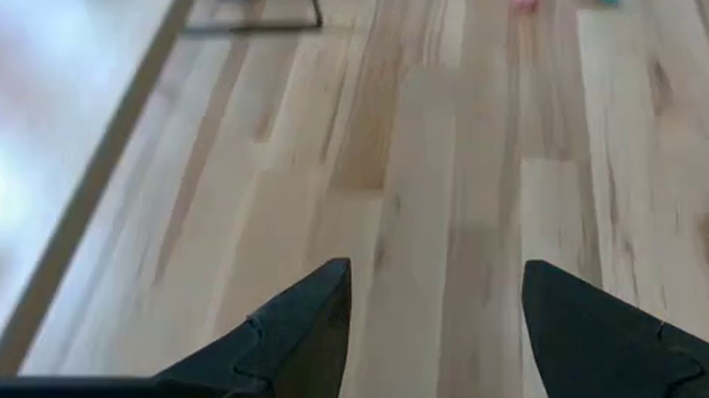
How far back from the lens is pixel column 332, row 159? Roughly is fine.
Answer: 34 centimeters
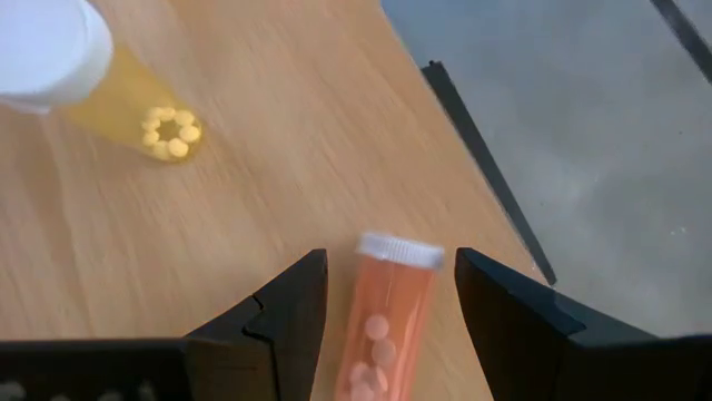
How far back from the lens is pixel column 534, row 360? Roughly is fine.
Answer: 7 centimeters
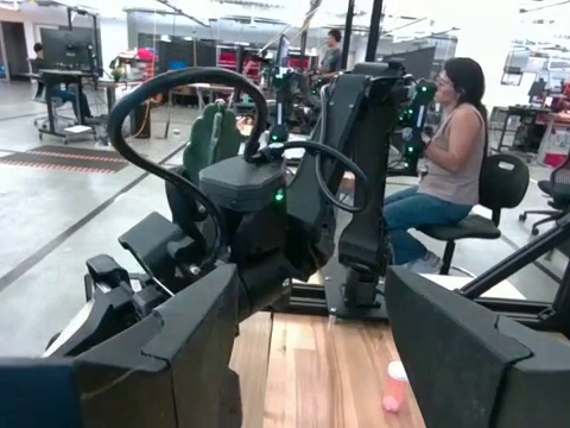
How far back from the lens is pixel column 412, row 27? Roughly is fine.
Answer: 467 centimeters
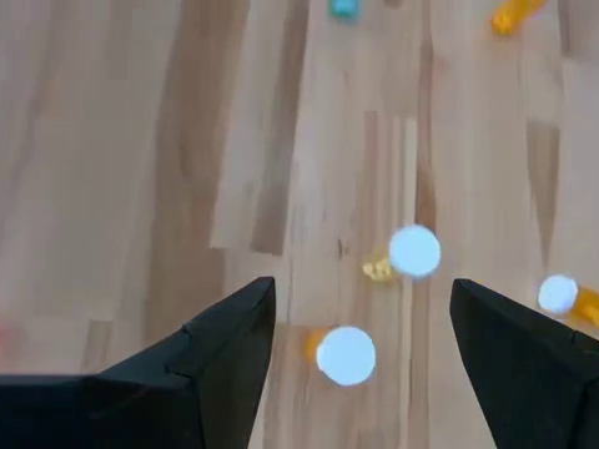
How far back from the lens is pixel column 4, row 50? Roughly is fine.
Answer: 25 centimeters
